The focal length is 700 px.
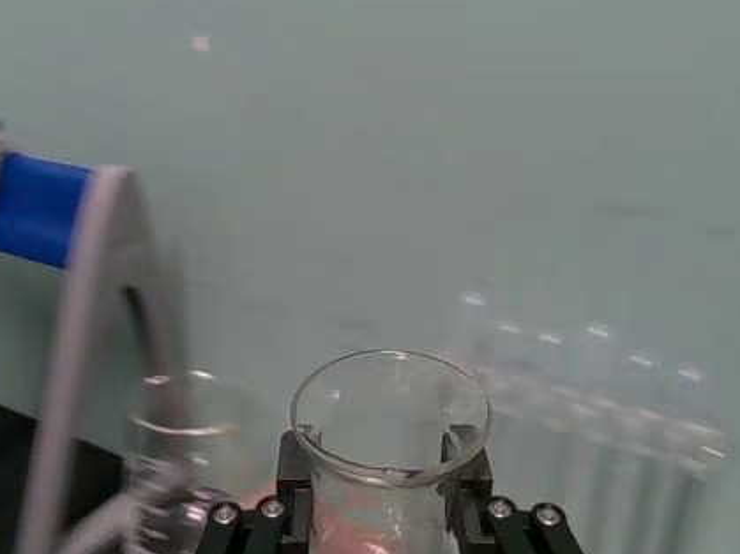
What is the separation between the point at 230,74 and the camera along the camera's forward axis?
1.606 feet

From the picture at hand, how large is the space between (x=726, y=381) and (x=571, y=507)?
0.122m

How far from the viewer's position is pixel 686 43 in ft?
1.196

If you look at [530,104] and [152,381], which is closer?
[530,104]

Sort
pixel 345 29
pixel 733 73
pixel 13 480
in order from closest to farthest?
pixel 733 73 → pixel 345 29 → pixel 13 480

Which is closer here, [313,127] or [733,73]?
[733,73]

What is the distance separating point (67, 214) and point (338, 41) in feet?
0.698

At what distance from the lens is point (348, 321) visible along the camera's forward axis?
49.3 cm

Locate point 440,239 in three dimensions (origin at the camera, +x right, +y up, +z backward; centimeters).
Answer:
(4.5, 2.5, -44.8)

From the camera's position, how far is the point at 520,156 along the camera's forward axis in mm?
415

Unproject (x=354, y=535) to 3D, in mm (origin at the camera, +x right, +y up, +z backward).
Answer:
(-3, -54, -147)

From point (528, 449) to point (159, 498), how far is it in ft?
0.790

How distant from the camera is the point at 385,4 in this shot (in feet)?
1.409

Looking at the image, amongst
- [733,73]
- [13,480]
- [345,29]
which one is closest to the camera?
[733,73]

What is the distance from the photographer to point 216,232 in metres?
0.526

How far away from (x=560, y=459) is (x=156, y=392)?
0.282 meters

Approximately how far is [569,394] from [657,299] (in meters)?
0.076

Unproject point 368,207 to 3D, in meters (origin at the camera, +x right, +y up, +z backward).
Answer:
(-0.001, 0.047, -0.466)

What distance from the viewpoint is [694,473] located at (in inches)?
15.70

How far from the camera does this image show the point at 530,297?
0.431m

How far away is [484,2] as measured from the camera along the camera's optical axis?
0.404 m

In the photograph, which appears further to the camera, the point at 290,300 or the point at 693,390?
the point at 290,300

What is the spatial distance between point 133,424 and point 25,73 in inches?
13.08
